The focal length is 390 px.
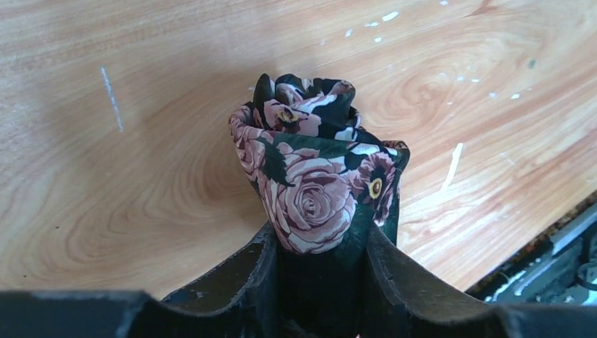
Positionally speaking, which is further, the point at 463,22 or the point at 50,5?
the point at 463,22

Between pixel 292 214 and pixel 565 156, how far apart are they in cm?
30.9

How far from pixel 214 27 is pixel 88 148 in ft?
0.213

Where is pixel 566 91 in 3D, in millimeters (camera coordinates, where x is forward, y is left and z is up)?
(285, -209, 60)

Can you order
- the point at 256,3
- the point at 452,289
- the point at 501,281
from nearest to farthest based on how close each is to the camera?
the point at 452,289 < the point at 256,3 < the point at 501,281

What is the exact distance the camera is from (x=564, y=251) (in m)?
0.362

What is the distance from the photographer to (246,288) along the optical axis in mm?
78

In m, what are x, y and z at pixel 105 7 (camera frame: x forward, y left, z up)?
(0.135, 0.065, 0.055)

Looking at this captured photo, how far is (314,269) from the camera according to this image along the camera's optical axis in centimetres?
10.5

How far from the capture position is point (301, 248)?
10.4 centimetres

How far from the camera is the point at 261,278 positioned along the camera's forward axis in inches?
3.35

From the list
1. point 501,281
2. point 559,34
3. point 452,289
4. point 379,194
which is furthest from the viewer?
point 501,281

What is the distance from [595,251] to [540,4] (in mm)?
281

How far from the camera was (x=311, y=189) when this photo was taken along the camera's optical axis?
0.330ft

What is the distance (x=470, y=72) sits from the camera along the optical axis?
22.9cm

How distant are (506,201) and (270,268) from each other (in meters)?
0.253

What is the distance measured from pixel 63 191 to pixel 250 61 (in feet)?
0.281

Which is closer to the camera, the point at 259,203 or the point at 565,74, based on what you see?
the point at 259,203

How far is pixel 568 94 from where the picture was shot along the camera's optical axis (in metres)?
0.288

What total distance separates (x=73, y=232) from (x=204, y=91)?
0.238ft

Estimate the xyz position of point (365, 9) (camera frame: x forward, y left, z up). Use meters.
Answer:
(0.183, -0.032, 0.076)

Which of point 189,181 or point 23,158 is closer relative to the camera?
point 23,158

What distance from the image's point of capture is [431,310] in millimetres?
62
